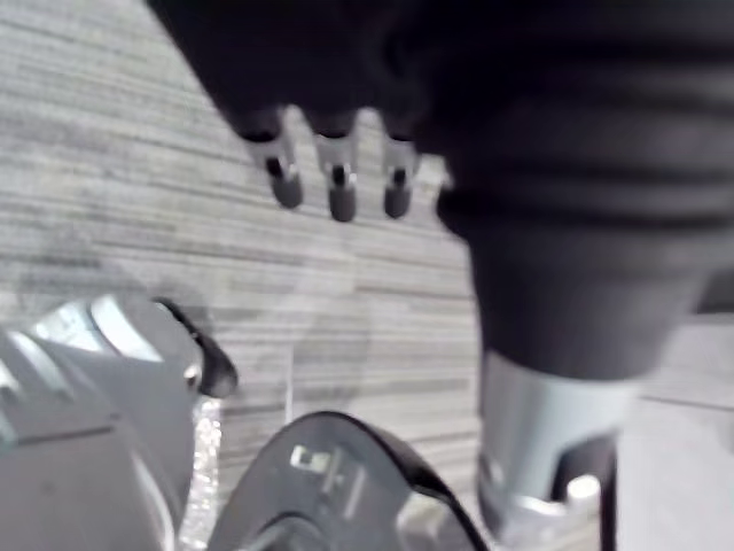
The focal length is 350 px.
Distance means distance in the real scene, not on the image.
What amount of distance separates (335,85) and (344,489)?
0.675 ft

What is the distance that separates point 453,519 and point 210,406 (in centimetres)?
50.5

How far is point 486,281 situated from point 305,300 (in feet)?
1.964

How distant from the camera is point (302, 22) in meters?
0.065

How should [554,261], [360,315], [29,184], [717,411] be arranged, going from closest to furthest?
[554,261]
[29,184]
[360,315]
[717,411]

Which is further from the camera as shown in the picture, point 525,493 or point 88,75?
point 88,75

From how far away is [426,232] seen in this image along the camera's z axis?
80.0 centimetres

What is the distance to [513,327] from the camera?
2.61 inches

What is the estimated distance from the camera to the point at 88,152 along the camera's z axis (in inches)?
20.06

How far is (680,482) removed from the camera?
2.974 ft

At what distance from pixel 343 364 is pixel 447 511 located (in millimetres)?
523

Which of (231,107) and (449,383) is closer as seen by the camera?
(231,107)

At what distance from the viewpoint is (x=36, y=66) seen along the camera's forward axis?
487mm

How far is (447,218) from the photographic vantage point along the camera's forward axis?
7.0 centimetres

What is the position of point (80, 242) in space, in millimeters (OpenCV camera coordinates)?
(-424, -61, 494)

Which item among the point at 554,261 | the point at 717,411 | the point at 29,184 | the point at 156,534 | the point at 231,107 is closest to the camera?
the point at 554,261

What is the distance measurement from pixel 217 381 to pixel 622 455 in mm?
1157

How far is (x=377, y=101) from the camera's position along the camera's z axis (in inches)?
3.10

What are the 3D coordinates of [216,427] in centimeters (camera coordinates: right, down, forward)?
(-25.7, 22.7, 55.2)

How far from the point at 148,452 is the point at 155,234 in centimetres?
40.9

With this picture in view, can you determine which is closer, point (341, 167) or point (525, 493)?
point (525, 493)

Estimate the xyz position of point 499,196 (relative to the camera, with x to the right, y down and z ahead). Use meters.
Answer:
(0.021, -0.015, 0.058)

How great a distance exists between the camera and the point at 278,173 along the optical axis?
156 mm
